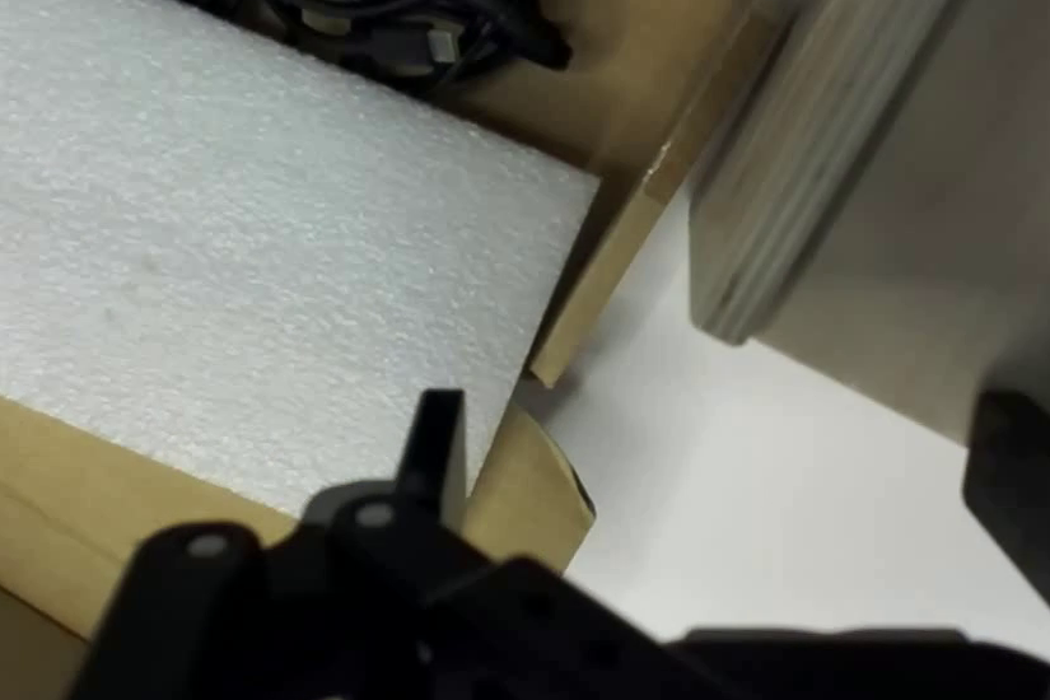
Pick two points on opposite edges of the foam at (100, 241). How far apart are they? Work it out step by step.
True span ~ 11.0 cm
Opposite edges: (32, 407), (196, 13)
Apparent span = sqrt((196 - 32)**2 + (407 - 13)**2) = 427 px
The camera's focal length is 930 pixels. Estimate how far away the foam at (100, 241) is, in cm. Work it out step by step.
Depth = focal length * true span / apparent span = 930 * 11.0 / 427 = 24.0 cm
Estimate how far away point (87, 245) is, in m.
0.241
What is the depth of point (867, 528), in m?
0.304
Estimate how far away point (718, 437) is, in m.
0.303
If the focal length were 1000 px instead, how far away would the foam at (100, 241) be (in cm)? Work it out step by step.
Depth = focal length * true span / apparent span = 1000 * 11.0 / 427 = 25.8 cm
